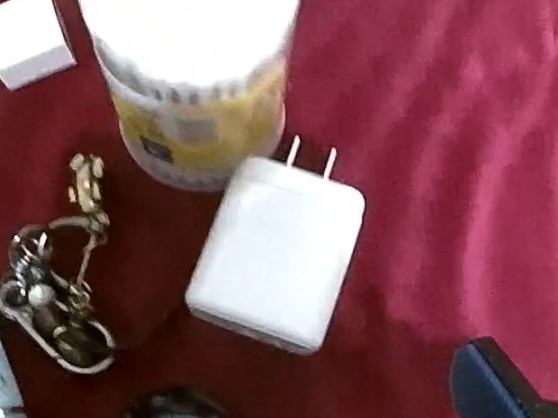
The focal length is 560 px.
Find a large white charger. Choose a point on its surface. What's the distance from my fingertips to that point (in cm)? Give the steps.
Where the fingertips would meet: at (232, 336), depth ≈ 12.9 cm
Large white charger: at (279, 266), depth ≈ 15.9 cm
Forward = object depth - fingertip depth = 15.9 - 12.9 = 3.0 cm
Right of the fingertips ≈ 1.4 cm
Down from the fingertips ≈ -1.2 cm
Total distance = √(forward² + right² + down²) = √(3.0² + 1.4² + (-1.2)²) = 3.5 cm
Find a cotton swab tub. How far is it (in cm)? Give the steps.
Position in the image: (193, 35)
Edges: (102, 73), (299, 7)
Size in pixels = √((299 - 102)² + (73 - 7)²) = 208 px
Real size ≈ 5.2 cm
Depth = focal length · real size / size in pixels = 560 · 5.2 / 208 = 14.0 cm
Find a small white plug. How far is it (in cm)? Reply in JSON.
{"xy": [25, 38], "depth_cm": 18.7}
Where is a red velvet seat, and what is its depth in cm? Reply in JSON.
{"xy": [552, 118], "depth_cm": 21.0}
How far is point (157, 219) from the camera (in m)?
0.19
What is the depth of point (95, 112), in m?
0.20
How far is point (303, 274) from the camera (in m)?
0.16
